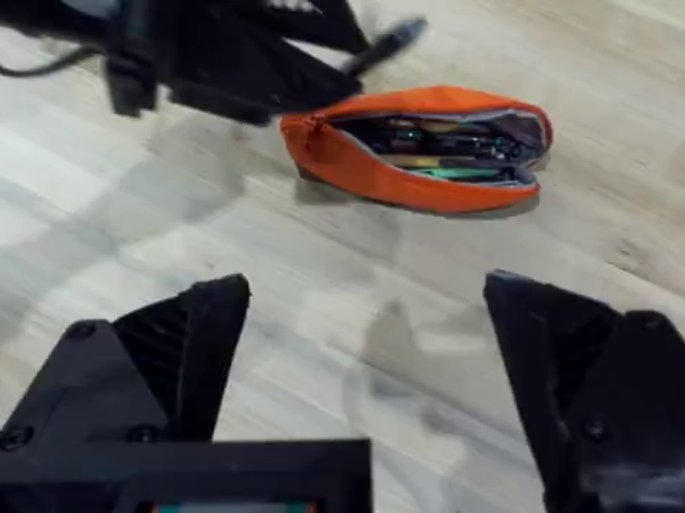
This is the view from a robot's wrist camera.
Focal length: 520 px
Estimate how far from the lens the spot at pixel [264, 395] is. 498 millimetres
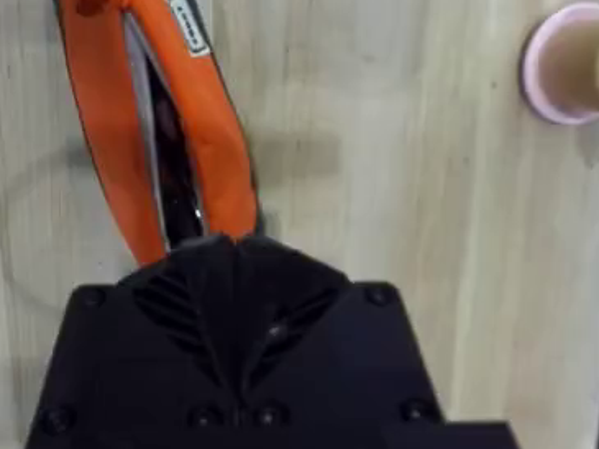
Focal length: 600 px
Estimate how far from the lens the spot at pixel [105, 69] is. 285 millimetres
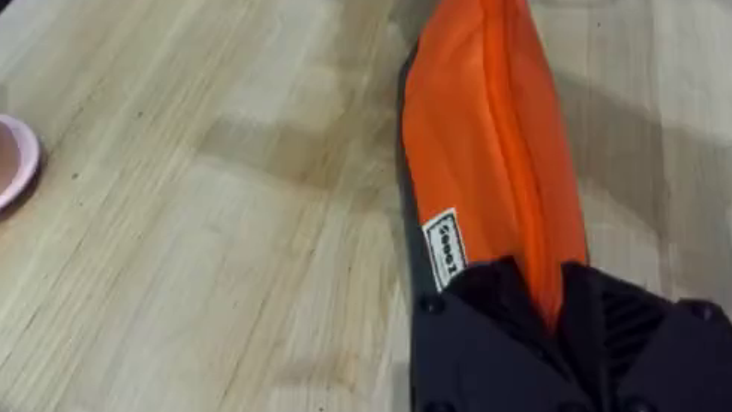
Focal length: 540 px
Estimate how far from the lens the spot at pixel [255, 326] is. 263 millimetres
